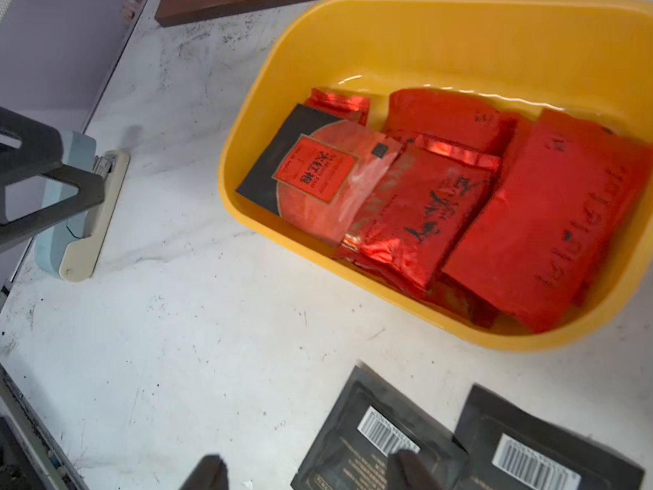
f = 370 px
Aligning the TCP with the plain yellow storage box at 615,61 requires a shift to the right.
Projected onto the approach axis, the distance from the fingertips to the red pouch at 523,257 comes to 0.100 m.
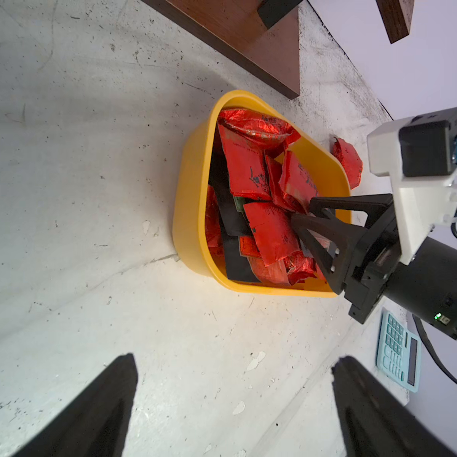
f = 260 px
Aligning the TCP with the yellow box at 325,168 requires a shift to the right.
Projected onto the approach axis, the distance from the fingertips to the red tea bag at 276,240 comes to 0.139 m.
